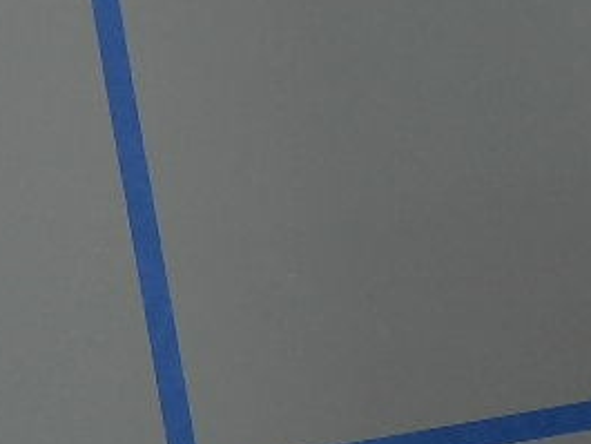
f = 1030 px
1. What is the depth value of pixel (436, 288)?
Around 39.0 cm.
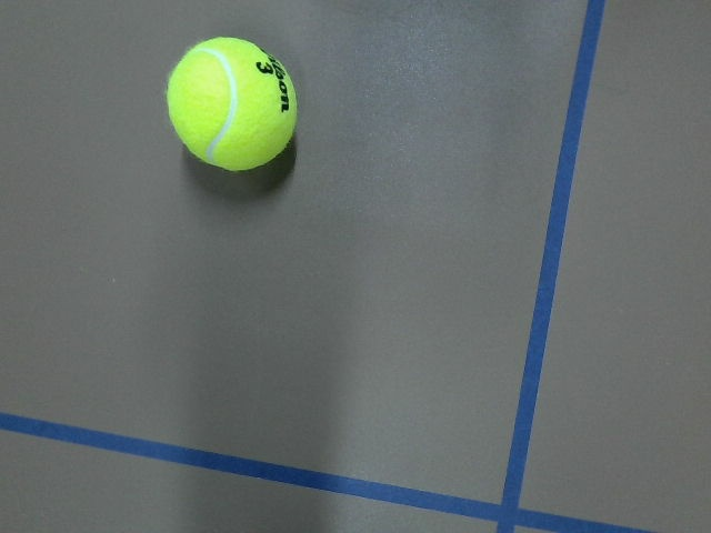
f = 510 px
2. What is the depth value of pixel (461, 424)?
Around 30.5 cm.
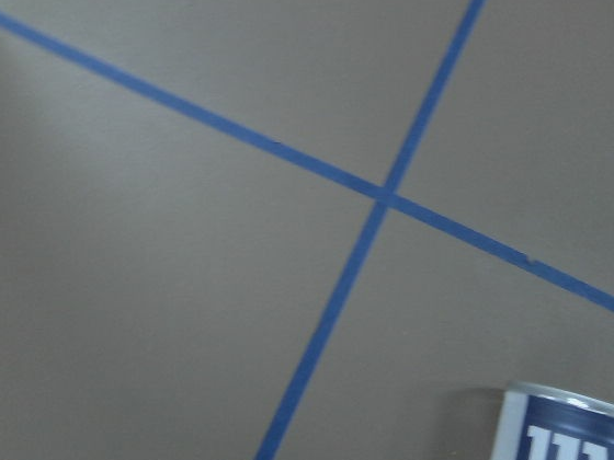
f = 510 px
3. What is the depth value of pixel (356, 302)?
Around 29.9 cm.
